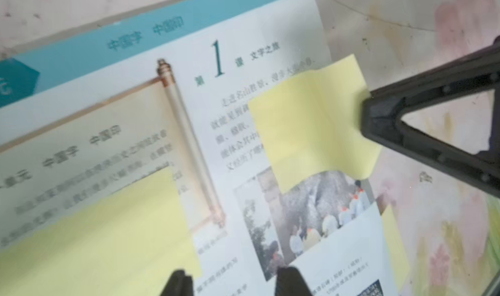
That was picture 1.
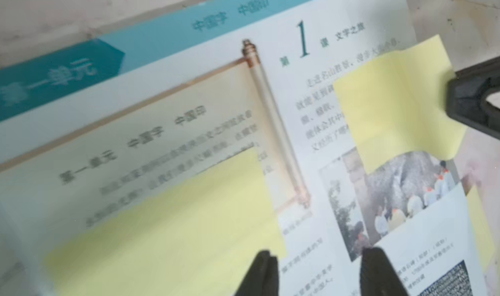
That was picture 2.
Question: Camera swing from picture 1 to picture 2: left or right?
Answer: Left

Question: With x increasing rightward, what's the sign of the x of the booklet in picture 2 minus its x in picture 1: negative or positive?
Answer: Positive

